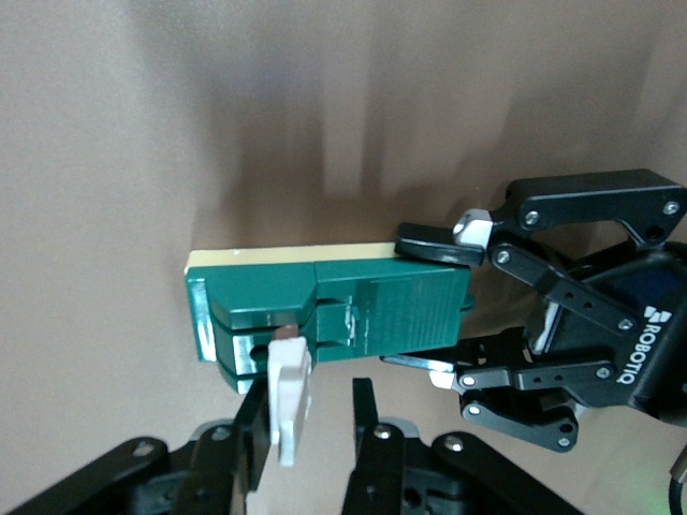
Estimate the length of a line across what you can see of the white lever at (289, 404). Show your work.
Real span: about 4.9 cm
Edge pixels: (289, 326), (289, 467)
Apparent span = 467 - 326 = 141 px
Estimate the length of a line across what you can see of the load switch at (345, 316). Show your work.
Real span: about 11.9 cm
Edge pixels: (193, 323), (467, 312)
Apparent span = sqrt((467 - 193)^2 + (323 - 312)^2) = 274 px
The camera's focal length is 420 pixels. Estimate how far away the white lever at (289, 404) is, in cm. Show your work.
Depth = focal length * real span / apparent span = 420 * 4.9 / 141 = 14.6 cm
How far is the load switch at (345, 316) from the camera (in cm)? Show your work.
Depth = focal length * real span / apparent span = 420 * 11.9 / 274 = 18.2 cm
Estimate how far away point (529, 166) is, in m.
0.186
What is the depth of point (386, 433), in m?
0.113
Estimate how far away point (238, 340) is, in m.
0.155
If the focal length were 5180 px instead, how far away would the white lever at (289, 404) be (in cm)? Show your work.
Depth = focal length * real span / apparent span = 5180 * 4.9 / 141 = 180.0 cm
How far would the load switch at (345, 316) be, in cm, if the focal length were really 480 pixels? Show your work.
Depth = focal length * real span / apparent span = 480 * 11.9 / 274 = 20.8 cm
